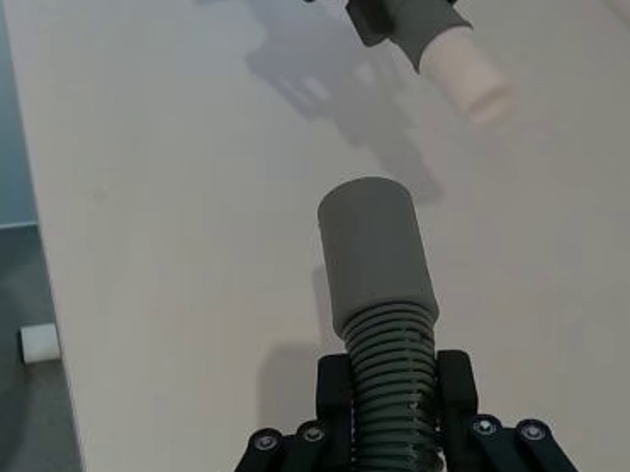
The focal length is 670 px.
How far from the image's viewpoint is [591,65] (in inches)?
16.64

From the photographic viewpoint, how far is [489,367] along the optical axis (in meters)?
0.289

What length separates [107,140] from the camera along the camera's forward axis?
338 millimetres

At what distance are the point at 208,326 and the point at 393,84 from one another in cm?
18.9

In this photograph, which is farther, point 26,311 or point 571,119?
point 26,311

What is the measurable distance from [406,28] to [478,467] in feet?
0.484

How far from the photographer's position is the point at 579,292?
1.031 ft

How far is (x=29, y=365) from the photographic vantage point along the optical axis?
4.011 ft

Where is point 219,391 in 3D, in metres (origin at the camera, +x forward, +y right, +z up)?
(0.262, -0.037, -0.060)

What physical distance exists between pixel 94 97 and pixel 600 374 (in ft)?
0.928

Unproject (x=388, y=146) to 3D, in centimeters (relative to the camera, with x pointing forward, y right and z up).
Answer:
(36.0, 4.0, 4.8)

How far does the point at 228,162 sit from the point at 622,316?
20.5 centimetres

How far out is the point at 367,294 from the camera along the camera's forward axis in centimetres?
16.6

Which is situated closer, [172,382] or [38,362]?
[172,382]

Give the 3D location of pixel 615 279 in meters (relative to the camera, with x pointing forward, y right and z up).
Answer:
(0.319, 0.148, -0.021)

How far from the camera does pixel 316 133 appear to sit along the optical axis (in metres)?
0.357

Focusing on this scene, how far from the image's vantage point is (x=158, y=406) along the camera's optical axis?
0.257m

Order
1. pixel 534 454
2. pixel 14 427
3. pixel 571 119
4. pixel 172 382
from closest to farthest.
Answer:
pixel 534 454
pixel 172 382
pixel 571 119
pixel 14 427

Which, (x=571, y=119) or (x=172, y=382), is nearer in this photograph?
(x=172, y=382)

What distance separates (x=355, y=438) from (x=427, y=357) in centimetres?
2.6

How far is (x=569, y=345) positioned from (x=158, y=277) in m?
0.186

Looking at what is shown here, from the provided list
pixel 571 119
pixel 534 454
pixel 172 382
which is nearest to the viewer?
pixel 534 454

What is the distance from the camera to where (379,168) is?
0.350 meters
